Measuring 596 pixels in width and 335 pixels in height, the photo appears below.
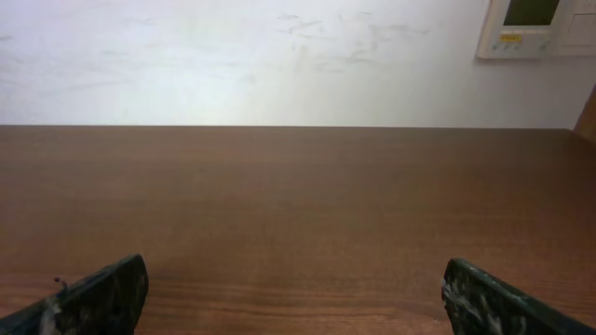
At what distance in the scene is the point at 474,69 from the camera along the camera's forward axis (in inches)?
22.15

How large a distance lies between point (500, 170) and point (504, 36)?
242 mm

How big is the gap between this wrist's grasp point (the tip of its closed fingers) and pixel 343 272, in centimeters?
22.7

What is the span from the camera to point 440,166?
0.488m

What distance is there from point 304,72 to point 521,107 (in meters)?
0.438

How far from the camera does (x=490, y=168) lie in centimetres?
48.3

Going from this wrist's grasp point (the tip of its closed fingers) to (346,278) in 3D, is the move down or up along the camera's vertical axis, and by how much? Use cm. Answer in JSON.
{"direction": "down", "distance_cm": 7.6}

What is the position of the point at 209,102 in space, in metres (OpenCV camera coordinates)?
(-0.173, -0.127, 0.604)

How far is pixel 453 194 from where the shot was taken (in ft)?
1.389

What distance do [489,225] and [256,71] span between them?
44.9 centimetres

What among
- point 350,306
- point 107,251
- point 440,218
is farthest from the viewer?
point 440,218

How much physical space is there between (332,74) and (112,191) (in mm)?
417

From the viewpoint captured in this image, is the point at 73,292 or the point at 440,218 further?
the point at 440,218

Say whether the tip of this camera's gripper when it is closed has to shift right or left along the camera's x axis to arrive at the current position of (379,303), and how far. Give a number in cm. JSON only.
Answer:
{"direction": "right", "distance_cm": 7.6}

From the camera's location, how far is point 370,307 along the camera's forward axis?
271 millimetres

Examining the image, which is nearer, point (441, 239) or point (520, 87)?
point (441, 239)

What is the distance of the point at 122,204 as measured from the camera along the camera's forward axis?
1.312 ft

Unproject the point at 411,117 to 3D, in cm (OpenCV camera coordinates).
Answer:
(23.5, -9.9, 61.4)

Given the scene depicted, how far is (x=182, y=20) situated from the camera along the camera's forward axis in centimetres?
52.9

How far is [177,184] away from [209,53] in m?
0.263

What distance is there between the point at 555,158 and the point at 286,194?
0.469 meters

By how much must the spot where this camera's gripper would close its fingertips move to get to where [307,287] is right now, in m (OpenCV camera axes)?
(0.012, 0.081, 0.194)

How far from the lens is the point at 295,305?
27.2cm

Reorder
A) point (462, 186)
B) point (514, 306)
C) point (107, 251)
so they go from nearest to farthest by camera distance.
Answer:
point (514, 306) < point (107, 251) < point (462, 186)

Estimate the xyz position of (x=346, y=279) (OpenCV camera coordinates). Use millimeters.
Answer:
(50, 112, 297)

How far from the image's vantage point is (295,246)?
336mm

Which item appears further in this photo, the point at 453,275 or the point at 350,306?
the point at 350,306
